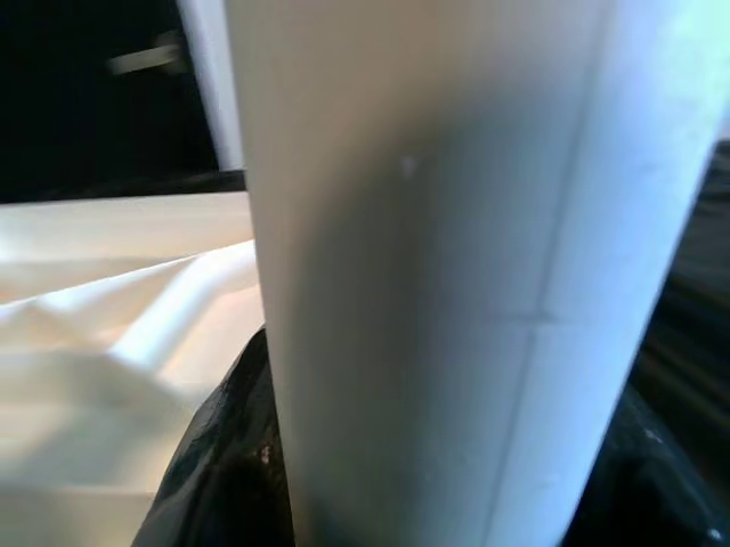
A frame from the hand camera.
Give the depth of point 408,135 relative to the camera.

Point 408,135 sits 0.050 metres from the camera.

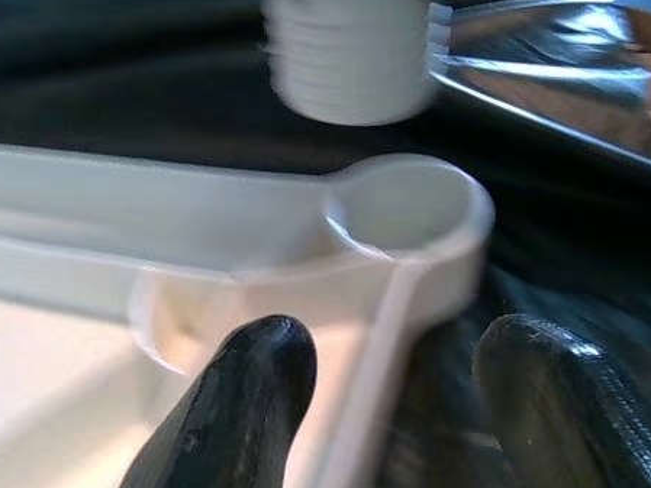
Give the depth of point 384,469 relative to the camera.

Point 384,469 sits 0.143 metres from the camera.

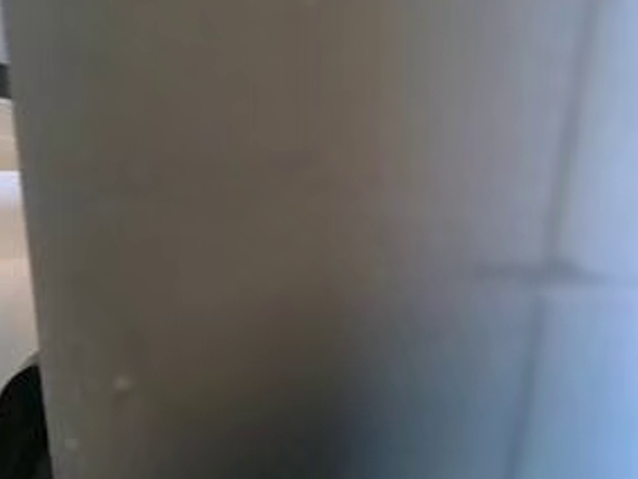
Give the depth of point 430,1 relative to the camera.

Point 430,1 sits 0.047 metres from the camera.

